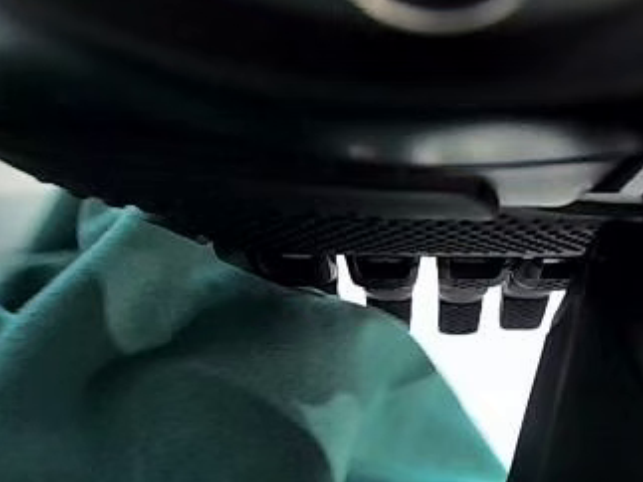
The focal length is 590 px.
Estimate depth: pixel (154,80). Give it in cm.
5.7 centimetres
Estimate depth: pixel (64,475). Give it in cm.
8.6 centimetres
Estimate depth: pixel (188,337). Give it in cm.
10.8 centimetres
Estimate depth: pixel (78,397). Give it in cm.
9.4 centimetres
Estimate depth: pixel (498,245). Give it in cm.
7.5 centimetres
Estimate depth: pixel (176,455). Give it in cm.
9.2 centimetres
